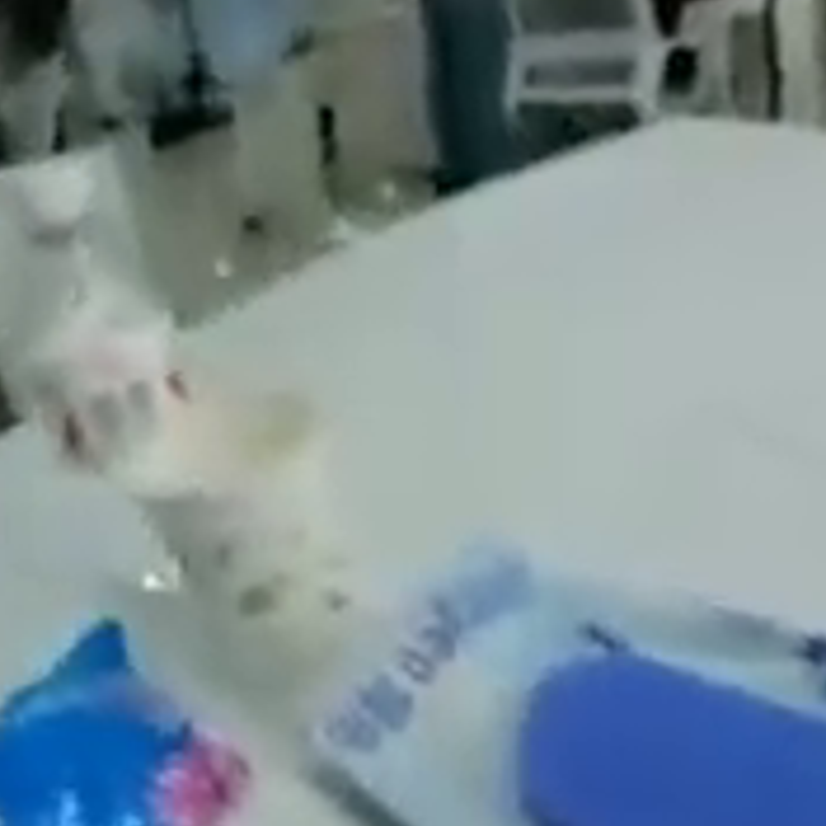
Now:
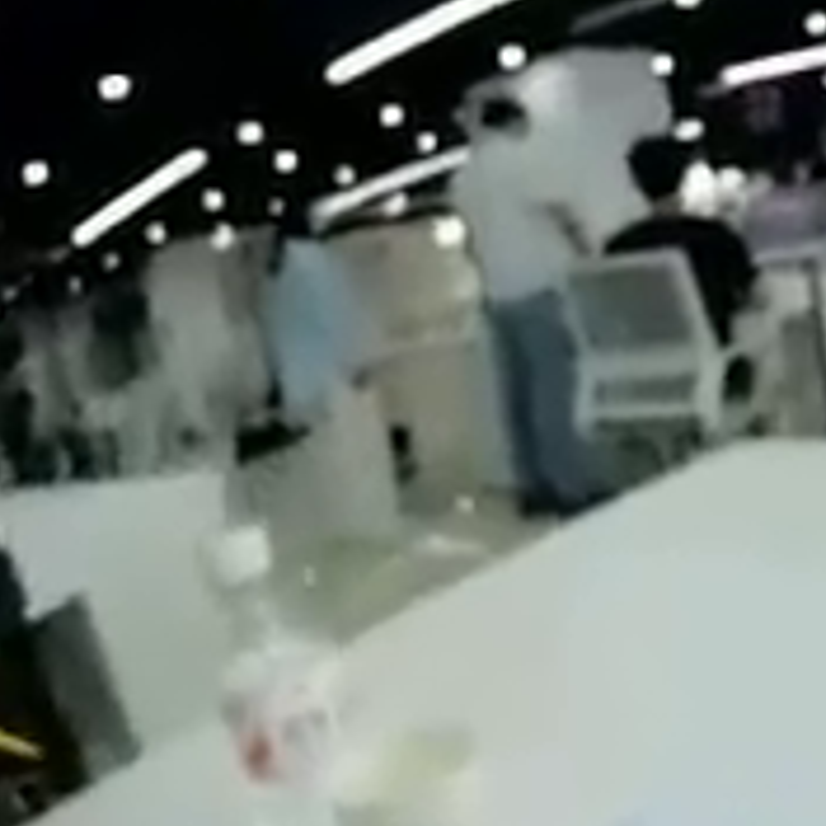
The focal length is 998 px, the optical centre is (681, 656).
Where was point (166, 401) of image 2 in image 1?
[78, 87]
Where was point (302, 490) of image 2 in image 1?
[218, 174]
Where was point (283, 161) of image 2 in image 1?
out of view
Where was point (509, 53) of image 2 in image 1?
out of view
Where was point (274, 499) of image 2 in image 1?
[186, 183]
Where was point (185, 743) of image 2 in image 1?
[29, 434]
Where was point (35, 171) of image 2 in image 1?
out of view
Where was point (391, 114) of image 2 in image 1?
out of view
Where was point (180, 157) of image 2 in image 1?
out of view
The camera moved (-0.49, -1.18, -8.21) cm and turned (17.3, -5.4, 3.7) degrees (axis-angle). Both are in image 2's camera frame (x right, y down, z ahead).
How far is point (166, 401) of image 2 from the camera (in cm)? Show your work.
Same point in image 1: (78, 87)
Lens distortion: too large to triangulate
Depth by eye ~ 458.6 cm
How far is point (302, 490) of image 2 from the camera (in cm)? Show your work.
Same point in image 1: (218, 174)
Lens distortion: too large to triangulate
Depth by eye ~ 460.9 cm
